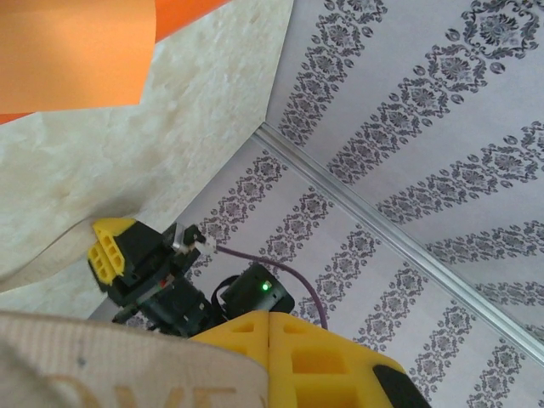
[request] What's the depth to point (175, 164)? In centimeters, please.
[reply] Approximately 45.4 centimeters.
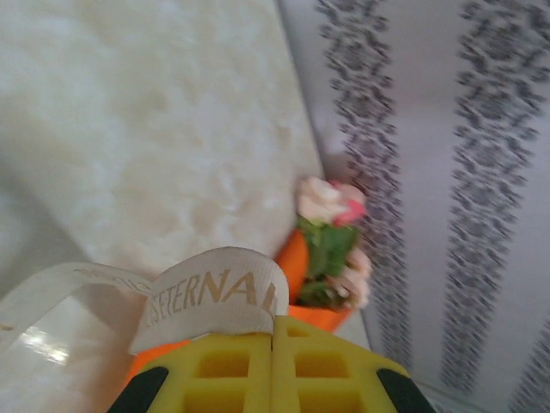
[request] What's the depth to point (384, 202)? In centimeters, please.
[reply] Approximately 48.7 centimeters.
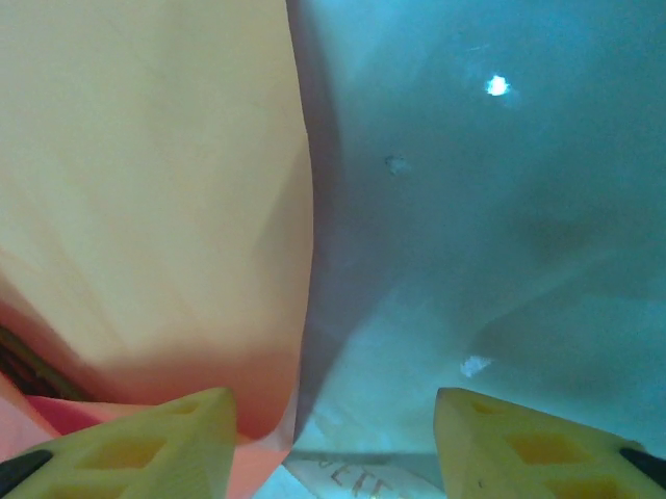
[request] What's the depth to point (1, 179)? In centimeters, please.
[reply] Approximately 15.6 centimeters.
